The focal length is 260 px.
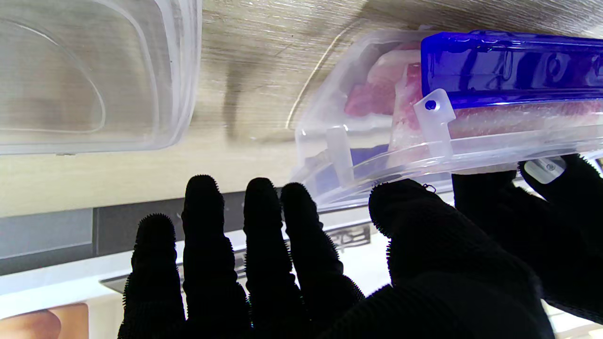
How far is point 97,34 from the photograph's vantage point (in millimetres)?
93

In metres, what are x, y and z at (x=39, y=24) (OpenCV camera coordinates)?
(-0.085, -0.050, 0.085)

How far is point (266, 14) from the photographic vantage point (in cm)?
9.9

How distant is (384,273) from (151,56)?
518mm

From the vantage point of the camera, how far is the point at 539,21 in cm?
13.2

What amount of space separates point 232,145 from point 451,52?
17.4 cm

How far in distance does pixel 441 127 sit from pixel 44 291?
1.518 ft

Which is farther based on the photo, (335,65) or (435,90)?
(335,65)

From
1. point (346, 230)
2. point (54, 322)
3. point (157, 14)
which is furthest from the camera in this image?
point (346, 230)

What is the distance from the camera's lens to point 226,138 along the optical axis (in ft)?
0.696

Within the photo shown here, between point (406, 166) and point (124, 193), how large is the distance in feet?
1.140

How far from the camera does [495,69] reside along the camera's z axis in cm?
11.0

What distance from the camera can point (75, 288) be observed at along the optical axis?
1.089 ft

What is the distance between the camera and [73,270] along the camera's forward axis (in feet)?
1.106

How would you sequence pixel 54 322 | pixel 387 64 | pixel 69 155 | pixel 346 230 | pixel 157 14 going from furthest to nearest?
pixel 346 230
pixel 54 322
pixel 69 155
pixel 387 64
pixel 157 14

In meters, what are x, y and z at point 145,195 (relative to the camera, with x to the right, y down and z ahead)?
(-0.207, 0.034, 0.359)

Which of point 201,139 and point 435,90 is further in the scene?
point 201,139

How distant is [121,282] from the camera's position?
13.95 inches

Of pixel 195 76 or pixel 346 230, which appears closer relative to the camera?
pixel 195 76

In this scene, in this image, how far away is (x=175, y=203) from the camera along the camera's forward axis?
42.0 centimetres

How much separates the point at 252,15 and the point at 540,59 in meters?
0.128

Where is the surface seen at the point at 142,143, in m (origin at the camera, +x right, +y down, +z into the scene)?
(-0.112, -0.021, 0.190)

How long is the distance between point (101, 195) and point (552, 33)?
1.428ft
